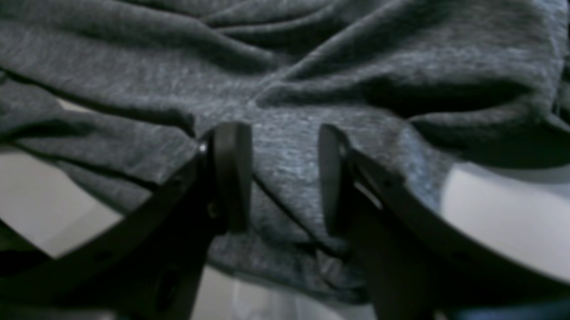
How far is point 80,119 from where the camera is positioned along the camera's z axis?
0.165 metres

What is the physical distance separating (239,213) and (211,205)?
0.010m

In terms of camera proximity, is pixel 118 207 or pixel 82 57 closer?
pixel 118 207

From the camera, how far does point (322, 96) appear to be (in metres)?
0.157

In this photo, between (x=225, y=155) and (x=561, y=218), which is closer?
(x=225, y=155)

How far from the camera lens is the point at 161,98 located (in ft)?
0.541

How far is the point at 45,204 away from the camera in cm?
16.9

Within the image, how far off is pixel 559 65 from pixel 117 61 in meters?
0.252

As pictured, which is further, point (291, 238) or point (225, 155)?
point (291, 238)

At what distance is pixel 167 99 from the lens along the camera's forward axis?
0.162 meters

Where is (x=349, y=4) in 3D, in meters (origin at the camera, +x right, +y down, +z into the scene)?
(0.037, -0.089, 0.152)

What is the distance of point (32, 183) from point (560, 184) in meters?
0.309

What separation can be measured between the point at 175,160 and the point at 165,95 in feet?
0.181

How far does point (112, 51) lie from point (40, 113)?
6.2 centimetres

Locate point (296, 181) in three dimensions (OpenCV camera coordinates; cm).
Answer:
(0.6, 1.1, 12.9)

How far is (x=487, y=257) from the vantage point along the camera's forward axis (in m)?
0.053

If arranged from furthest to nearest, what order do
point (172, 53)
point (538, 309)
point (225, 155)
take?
point (172, 53)
point (225, 155)
point (538, 309)

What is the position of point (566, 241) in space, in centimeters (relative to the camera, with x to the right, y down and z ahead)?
(13.5, 3.9, 12.5)

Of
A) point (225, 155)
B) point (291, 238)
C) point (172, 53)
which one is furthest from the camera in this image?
point (172, 53)

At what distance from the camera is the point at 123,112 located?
0.544 ft

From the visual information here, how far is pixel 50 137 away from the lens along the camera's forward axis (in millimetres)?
172

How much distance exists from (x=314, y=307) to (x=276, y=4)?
174mm

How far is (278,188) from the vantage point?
0.128m
